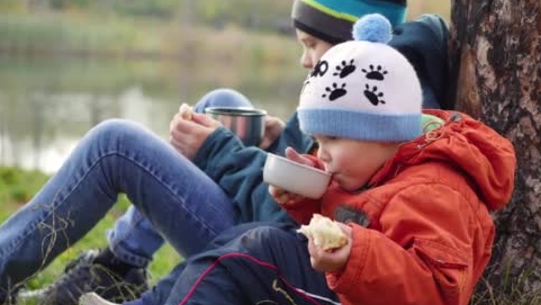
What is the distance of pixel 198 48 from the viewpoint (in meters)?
23.6

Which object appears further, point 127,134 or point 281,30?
point 281,30

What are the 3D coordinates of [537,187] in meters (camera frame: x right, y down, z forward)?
(0.68, 0.09, 2.22)

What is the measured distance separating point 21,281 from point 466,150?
4.53ft

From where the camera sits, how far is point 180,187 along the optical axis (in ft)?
7.59

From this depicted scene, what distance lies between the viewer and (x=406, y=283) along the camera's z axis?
1.59 m

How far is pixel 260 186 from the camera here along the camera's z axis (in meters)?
2.31

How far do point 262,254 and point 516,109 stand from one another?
80cm

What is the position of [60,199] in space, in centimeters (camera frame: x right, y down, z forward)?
(-56, 13, 235)

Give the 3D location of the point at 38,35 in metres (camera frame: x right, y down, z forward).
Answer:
(-5.24, -2.65, 19.96)

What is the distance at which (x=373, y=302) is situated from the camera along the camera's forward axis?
1613 millimetres

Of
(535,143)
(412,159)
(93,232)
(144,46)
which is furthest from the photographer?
(144,46)

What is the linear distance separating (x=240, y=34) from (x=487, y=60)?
24.4m

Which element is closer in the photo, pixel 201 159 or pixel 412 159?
pixel 412 159

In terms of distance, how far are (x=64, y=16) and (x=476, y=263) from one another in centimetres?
2465

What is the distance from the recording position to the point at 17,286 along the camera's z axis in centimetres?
252

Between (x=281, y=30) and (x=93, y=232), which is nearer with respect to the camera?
(x=93, y=232)

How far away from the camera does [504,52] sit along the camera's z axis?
2227mm

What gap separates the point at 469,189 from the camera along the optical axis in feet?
5.75

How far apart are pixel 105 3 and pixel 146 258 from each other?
3678 centimetres

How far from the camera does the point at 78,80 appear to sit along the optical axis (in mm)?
15349

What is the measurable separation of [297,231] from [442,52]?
827 mm

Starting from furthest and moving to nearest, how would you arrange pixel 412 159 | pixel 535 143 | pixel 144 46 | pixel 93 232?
pixel 144 46 → pixel 93 232 → pixel 535 143 → pixel 412 159
